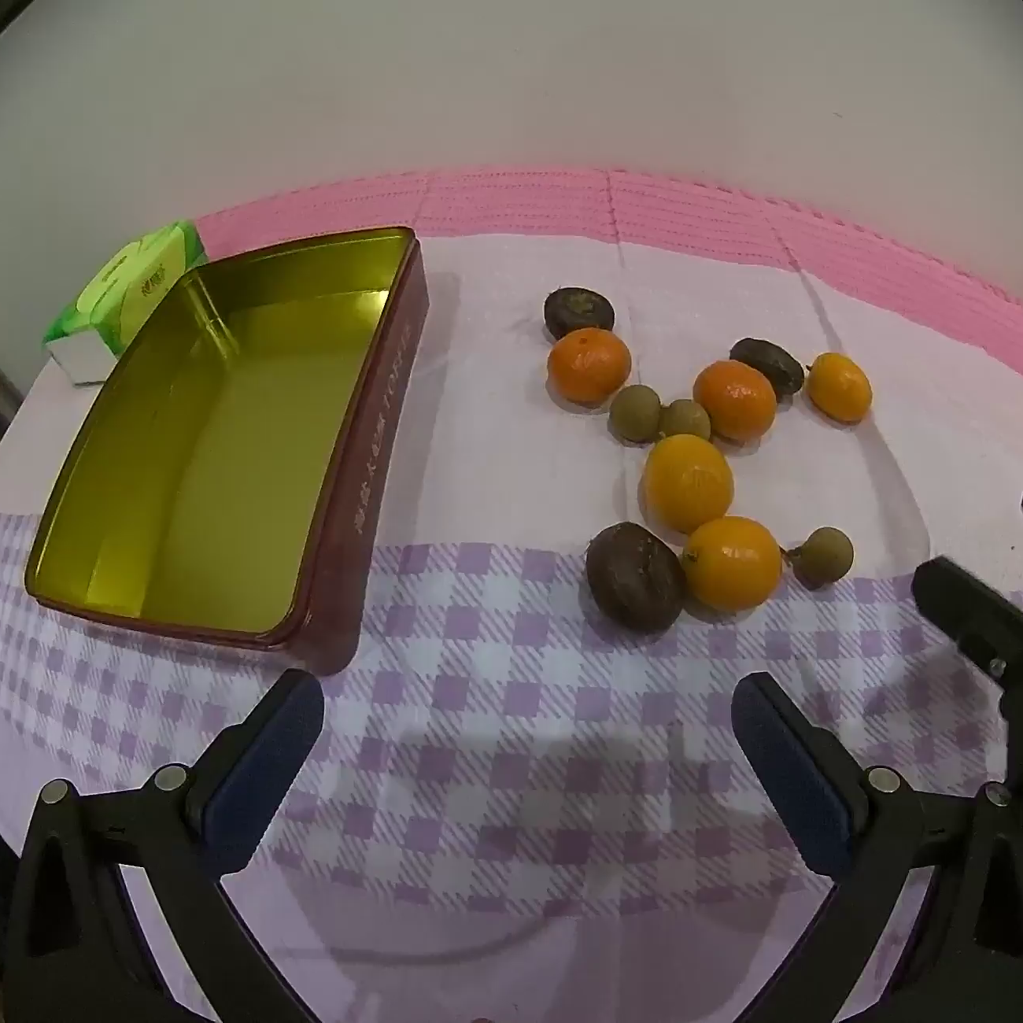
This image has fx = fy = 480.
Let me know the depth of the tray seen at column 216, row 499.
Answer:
207 mm.
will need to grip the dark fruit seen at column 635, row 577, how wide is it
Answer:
40 mm.
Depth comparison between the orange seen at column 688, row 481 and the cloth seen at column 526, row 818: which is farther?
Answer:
The orange.
